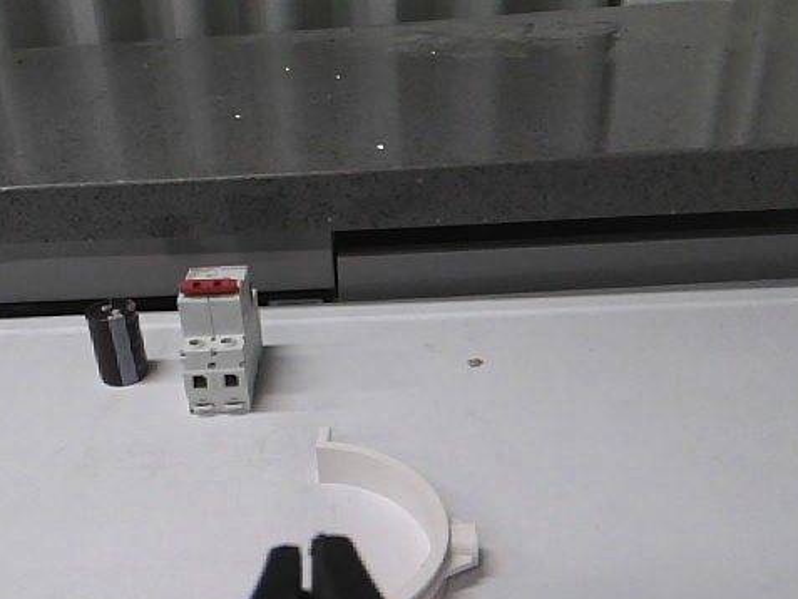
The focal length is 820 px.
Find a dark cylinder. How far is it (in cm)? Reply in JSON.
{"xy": [119, 345], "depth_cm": 49.1}
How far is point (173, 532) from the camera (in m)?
0.385
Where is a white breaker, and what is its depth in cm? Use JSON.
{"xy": [219, 345], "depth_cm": 45.0}
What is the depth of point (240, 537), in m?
0.378
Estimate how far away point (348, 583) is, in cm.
9.9
